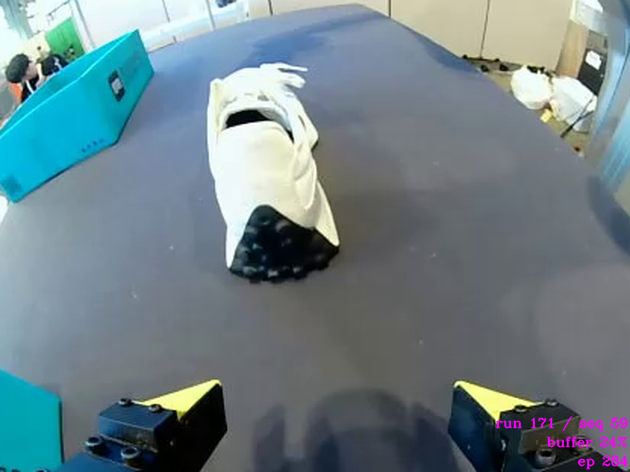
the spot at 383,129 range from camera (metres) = 0.361
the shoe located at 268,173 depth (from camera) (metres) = 0.181
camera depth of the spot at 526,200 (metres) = 0.271
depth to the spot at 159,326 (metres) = 0.236
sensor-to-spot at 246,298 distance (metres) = 0.242
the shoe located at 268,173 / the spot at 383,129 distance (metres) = 0.229
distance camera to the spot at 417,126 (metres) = 0.362
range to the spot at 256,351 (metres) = 0.214
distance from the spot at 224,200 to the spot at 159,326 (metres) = 0.124
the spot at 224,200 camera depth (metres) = 0.200
